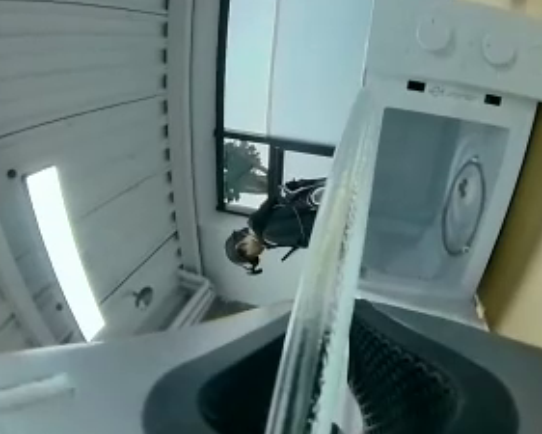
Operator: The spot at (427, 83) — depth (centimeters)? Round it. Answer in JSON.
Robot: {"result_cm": 28}
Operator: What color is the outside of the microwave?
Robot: The outside of the microwave is white.
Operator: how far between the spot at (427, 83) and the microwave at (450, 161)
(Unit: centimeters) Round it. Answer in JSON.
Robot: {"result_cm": 31}
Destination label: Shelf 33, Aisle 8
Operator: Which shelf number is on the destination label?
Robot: The destination label says shelf 33.
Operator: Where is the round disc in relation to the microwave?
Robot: Inside the microwave.
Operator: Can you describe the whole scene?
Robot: The view is turned sideways and shows an open white microwave with a long, translucent object across the foreground. A person in dark clothes and a cap is near a large window in the background. A bright lamp is lit on the pale ceiling, and dark gripper parts are at the edge of the view.
